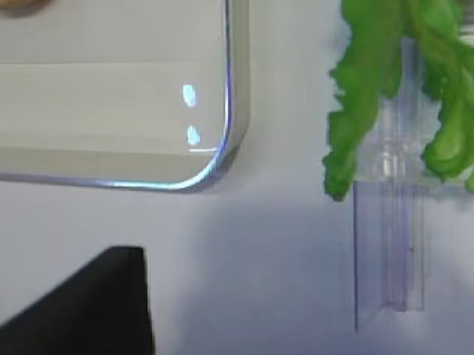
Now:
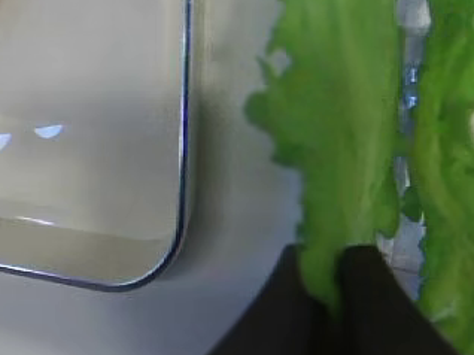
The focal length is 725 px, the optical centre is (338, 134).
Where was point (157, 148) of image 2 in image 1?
[219, 70]
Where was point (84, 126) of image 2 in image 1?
[160, 60]
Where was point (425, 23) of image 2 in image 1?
out of view
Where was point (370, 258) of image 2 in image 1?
on the gripper
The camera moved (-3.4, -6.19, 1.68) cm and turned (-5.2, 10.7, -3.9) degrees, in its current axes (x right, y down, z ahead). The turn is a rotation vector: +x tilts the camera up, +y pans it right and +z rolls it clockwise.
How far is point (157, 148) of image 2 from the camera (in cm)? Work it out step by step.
Match in image 1: (219, 70)
Lens distortion: small
Corrected for the turn = (219, 70) rotated by (5.2, -10.7, 3.9) degrees = (79, -15)
Disparity in y = -15 − 148 = -163 px
Pixels from centre = -15 − 134 = -149 px
Depth = (focal length × move down − pixels from centre × move ahead) / disparity = (725 × (-6.19) − (-149) × 1.68) / (-163) = (-4487.75 − (-250.32)) / (-163) = -4237.43 / (-163) = 26.0 cm
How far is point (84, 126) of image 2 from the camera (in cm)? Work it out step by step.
Match in image 1: (160, 60)
Lens distortion: small
Corrected for the turn = (160, 60) rotated by (5.2, -10.7, 3.9) degrees = (12, -33)
Disparity in y = -33 − 126 = -159 px
Pixels from centre = -33 − 134 = -167 px
Depth = (focal length × move down − pixels from centre × move ahead) / disparity = (725 × (-6.19) − (-167) × 1.68) / (-159) = (-4487.75 − (-280.56)) / (-159) = -4207.19 / (-159) = 26.5 cm
